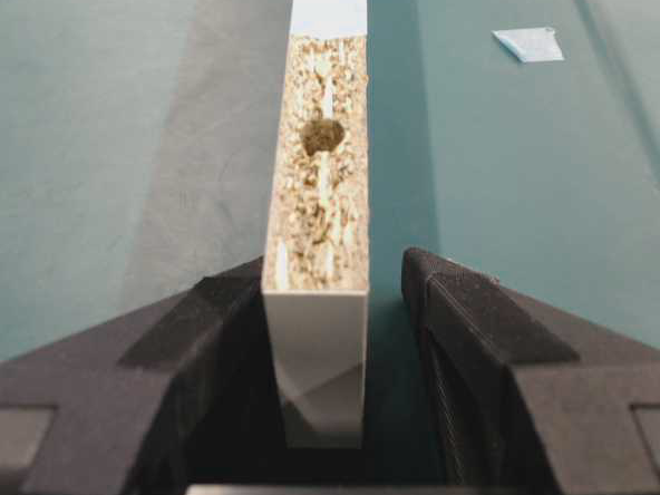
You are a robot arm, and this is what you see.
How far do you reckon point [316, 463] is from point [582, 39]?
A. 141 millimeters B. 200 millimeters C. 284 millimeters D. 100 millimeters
A.
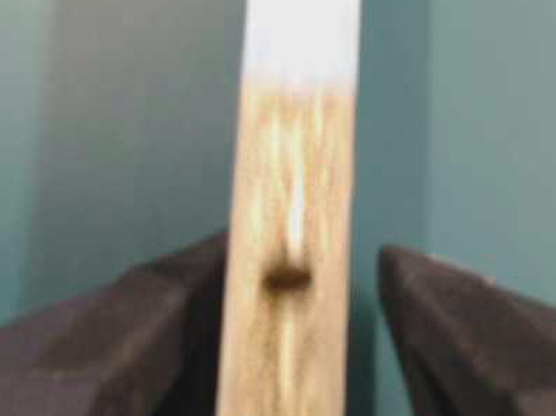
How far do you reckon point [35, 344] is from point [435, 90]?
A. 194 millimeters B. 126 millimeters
B.
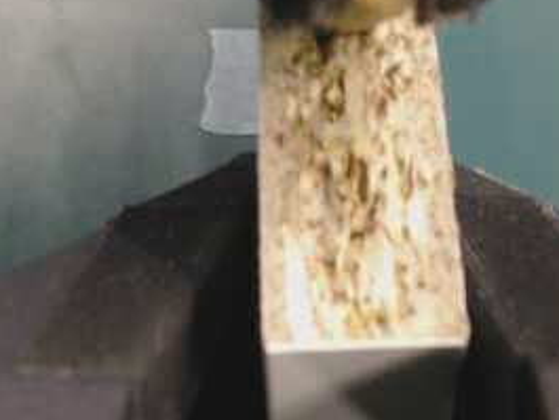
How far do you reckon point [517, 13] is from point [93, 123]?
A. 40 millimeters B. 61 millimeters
B.
